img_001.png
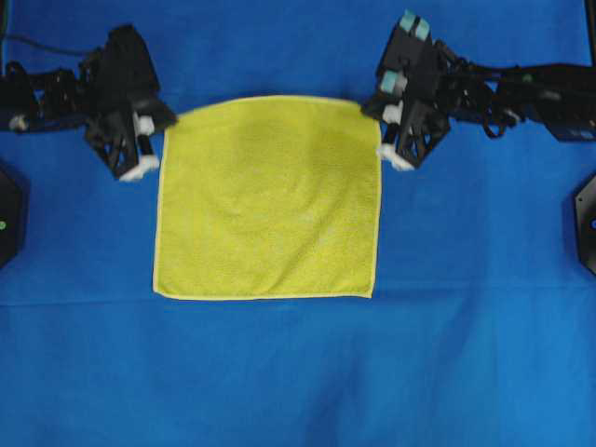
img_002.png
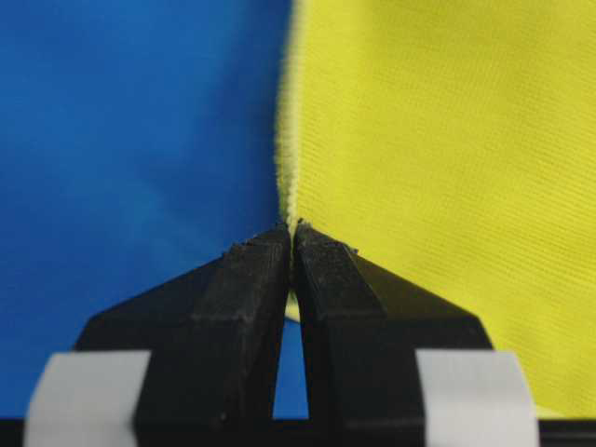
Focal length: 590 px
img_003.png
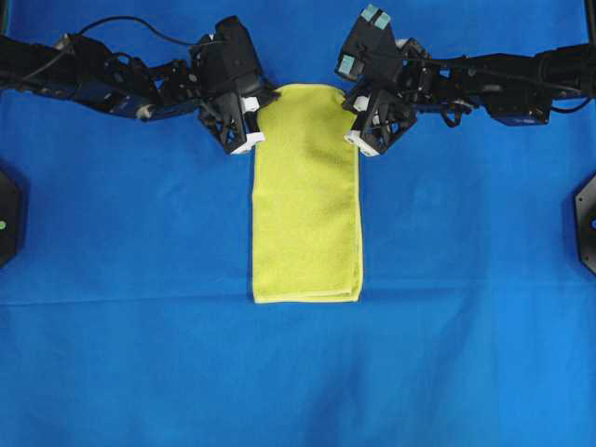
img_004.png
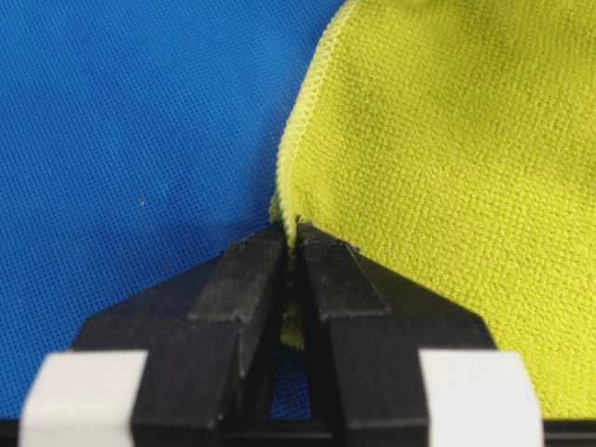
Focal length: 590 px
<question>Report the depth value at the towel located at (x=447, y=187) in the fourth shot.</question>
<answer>Approximately 163 millimeters.</answer>
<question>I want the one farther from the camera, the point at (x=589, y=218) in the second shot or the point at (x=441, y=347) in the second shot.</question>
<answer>The point at (x=589, y=218) in the second shot is further.</answer>
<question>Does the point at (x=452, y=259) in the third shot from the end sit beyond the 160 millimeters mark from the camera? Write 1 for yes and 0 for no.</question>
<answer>1</answer>
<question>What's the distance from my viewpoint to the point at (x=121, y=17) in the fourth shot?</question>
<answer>Around 195 millimeters.</answer>
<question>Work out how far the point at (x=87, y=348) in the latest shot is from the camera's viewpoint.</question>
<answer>Estimated at 91 millimeters.</answer>
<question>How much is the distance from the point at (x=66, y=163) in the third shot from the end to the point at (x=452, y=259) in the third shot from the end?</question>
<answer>About 143 millimeters.</answer>
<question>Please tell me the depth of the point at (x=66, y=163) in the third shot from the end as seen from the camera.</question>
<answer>I'd estimate 219 millimeters.</answer>
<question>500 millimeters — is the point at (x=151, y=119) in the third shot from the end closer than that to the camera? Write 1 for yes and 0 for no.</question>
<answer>1</answer>
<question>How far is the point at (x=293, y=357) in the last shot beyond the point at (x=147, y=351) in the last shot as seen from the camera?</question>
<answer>74 millimeters more distance.</answer>
